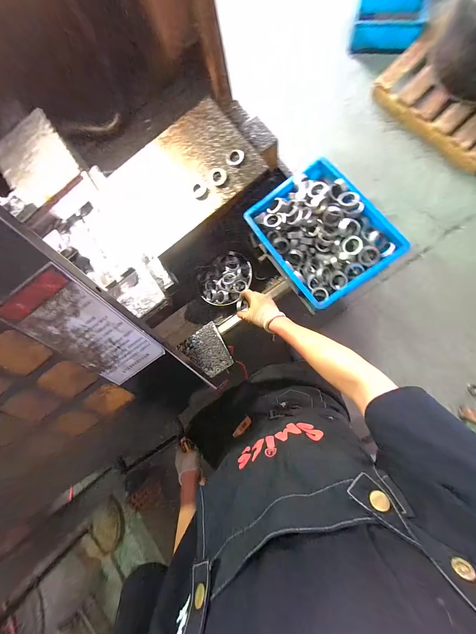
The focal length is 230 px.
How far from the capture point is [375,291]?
50.38 inches

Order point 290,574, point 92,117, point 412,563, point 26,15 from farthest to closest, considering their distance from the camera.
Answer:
1. point 92,117
2. point 26,15
3. point 290,574
4. point 412,563

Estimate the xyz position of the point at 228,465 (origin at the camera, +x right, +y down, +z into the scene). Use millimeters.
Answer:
(-17, 265, 410)

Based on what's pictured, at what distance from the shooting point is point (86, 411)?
34.9cm

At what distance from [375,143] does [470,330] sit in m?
1.297

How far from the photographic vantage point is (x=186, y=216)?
0.665 m

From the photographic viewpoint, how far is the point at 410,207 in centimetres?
138.6

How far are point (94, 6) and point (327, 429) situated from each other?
1.230 m

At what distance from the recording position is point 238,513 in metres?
0.282

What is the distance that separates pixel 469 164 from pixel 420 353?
104.5 cm

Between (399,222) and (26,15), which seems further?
(399,222)

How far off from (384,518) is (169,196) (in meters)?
0.771

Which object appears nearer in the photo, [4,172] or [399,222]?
[4,172]

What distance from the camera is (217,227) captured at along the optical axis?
27.96 inches

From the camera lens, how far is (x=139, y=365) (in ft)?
1.105

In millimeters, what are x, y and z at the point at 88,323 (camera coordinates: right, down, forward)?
(-182, 8, 281)

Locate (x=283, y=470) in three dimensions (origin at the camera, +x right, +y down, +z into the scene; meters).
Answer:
(0.062, 0.208, 0.311)

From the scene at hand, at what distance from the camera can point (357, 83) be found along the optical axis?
60.55 inches

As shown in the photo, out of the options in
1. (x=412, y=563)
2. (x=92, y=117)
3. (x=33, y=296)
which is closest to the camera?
(x=412, y=563)

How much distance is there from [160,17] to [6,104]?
50.9cm

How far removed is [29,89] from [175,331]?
2.813 ft

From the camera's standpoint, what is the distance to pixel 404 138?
1.318 meters

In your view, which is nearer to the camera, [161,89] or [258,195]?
[258,195]
